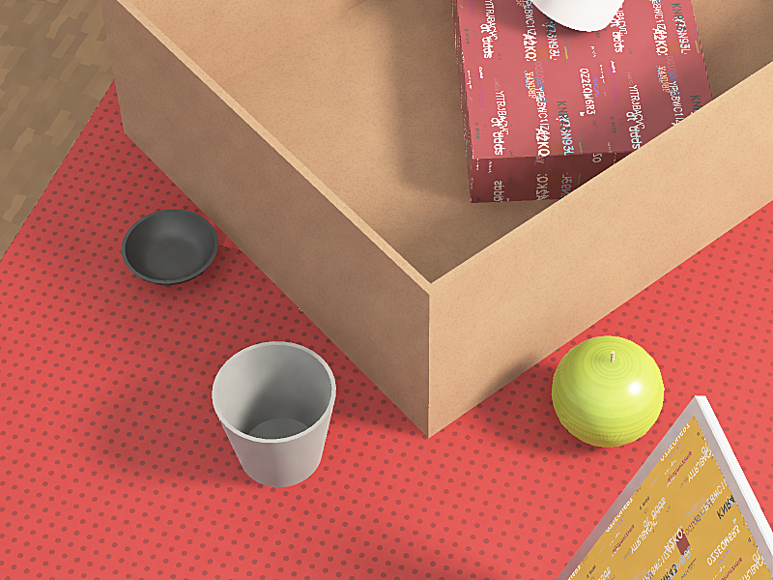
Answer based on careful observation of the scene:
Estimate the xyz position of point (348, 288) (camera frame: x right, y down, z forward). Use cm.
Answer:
(-2.7, -0.1, 130.3)

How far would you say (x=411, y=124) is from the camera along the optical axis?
1521 millimetres

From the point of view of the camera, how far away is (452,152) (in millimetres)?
1501

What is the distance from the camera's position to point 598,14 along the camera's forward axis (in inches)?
58.22

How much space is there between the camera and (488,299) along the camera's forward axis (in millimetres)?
1253

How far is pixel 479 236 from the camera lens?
56.84 inches

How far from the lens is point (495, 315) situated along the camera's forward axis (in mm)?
1275

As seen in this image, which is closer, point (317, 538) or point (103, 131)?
point (317, 538)

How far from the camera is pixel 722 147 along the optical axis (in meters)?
1.345

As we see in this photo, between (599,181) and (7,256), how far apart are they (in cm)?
49.0

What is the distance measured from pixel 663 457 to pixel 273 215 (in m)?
0.375

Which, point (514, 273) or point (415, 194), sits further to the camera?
point (415, 194)

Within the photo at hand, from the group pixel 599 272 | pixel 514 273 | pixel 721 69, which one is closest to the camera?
pixel 514 273

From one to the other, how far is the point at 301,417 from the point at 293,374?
0.135 ft

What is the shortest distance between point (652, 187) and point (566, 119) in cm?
15.8

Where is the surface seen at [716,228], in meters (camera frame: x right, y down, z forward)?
(0.261, -0.048, 1.430)

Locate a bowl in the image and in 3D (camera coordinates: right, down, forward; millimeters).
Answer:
(169, 246), at (-173, -34, 1440)

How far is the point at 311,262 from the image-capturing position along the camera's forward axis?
52.52 inches
